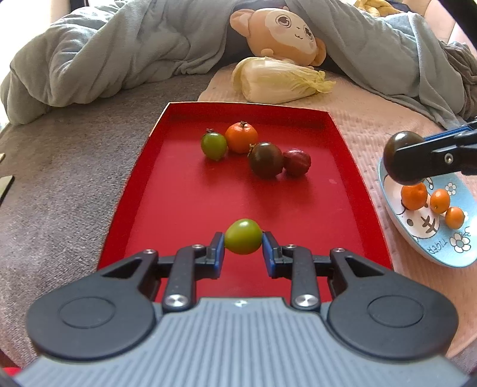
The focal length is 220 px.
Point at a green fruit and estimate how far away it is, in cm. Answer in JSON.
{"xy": [244, 234], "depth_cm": 14.3}
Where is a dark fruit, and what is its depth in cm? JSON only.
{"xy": [265, 157], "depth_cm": 22.9}
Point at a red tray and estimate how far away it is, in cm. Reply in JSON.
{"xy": [179, 196], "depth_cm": 22.7}
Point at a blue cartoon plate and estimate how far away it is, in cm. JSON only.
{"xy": [424, 229], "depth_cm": 20.0}
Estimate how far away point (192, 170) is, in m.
0.25
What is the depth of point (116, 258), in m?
0.16
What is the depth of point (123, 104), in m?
0.39
